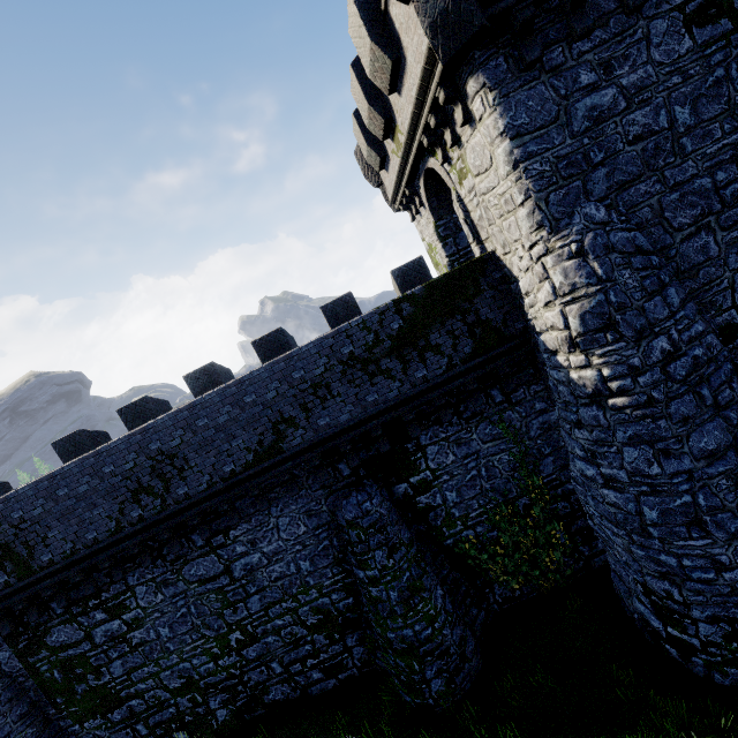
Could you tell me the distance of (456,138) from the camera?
28.5ft

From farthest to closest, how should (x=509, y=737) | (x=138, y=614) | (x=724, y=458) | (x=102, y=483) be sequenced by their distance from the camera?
(x=138, y=614)
(x=102, y=483)
(x=509, y=737)
(x=724, y=458)

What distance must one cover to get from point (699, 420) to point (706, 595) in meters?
3.75

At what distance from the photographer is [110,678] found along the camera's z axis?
11.9m

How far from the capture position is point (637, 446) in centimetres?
729

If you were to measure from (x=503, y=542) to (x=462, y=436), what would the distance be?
365 cm

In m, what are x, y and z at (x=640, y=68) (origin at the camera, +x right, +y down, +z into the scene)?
(5.01, -5.54, 6.80)

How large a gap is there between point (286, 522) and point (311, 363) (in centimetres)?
505

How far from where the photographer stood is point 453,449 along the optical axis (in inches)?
433

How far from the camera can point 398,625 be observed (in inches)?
390

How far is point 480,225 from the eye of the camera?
32.2ft

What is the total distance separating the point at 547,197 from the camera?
712 cm

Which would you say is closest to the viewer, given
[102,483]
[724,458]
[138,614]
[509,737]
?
[724,458]

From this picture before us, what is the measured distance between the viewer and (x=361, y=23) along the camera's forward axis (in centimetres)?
830

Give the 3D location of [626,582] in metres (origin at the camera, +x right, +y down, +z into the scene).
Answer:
(6.82, 5.66, 9.76)

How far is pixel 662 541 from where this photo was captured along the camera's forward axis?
760 centimetres

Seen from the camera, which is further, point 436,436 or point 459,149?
point 436,436

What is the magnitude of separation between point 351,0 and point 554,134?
5.61m

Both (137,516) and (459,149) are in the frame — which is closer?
(459,149)

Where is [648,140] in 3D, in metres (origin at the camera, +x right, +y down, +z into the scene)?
(5.29, -4.33, 6.98)

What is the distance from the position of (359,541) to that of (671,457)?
7.59 meters

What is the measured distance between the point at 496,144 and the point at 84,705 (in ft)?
65.2

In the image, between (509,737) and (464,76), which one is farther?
(509,737)
